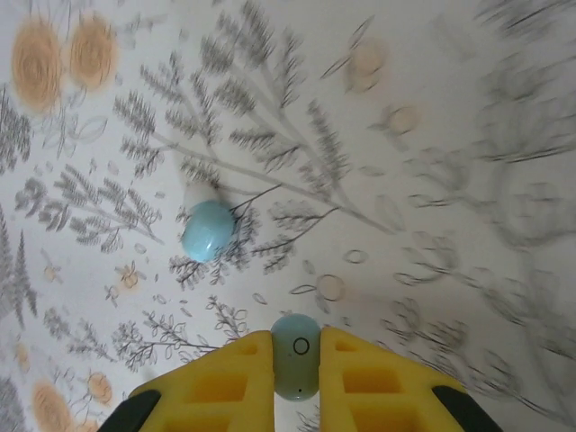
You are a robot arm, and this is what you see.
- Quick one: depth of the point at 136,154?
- 14.4 cm
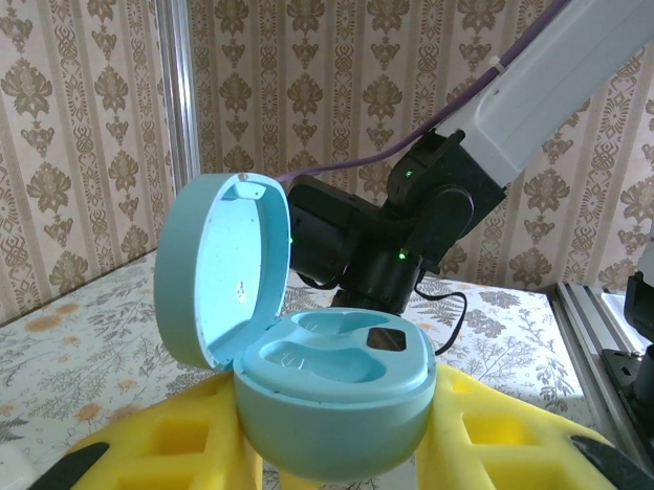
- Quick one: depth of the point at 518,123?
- 27.8 cm
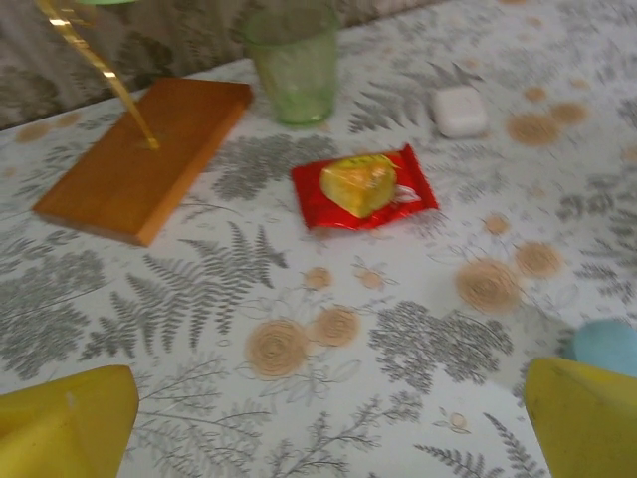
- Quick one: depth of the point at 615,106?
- 35.2 cm
